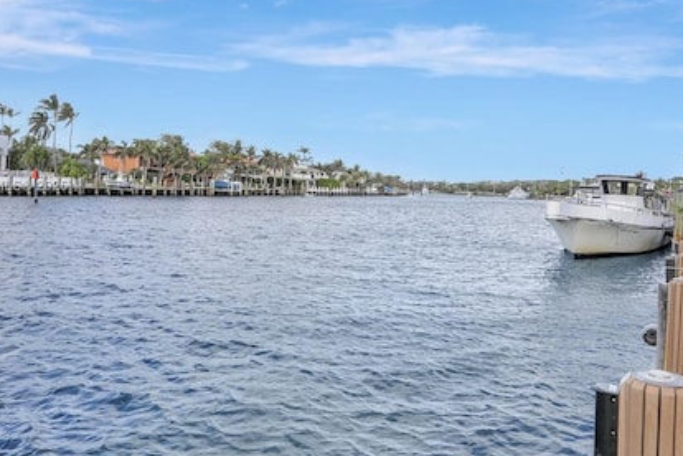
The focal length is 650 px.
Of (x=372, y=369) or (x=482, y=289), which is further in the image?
(x=482, y=289)

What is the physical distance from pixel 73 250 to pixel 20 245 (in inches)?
137

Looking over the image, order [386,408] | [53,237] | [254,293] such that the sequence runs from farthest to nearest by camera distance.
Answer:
[53,237] → [254,293] → [386,408]

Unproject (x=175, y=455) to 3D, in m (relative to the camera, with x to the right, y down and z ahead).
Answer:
(-2.00, 2.75, 8.28)

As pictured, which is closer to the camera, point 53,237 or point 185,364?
point 185,364

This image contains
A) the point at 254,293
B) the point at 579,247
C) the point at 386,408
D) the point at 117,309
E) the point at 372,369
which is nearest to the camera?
the point at 386,408

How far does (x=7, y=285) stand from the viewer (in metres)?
21.9

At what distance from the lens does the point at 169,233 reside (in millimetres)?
45017

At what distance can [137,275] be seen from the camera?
24.7 metres

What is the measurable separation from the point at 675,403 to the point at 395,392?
7792mm

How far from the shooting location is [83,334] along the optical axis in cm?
1488

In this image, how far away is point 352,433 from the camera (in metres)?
8.87

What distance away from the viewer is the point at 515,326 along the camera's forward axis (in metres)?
16.3

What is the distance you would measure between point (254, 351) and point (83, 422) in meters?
4.36

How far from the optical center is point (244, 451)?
839 cm

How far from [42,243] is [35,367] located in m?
25.6

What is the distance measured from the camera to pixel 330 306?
18.6 m

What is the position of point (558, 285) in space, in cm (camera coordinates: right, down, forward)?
(811, 213, 2398)

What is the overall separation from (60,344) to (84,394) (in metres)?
3.71

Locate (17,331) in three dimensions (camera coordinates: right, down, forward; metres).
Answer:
(-7.17, 2.27, 15.15)

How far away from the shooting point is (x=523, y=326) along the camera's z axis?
16310 mm

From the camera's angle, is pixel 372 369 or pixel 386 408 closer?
pixel 386 408

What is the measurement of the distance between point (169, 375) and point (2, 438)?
311 centimetres
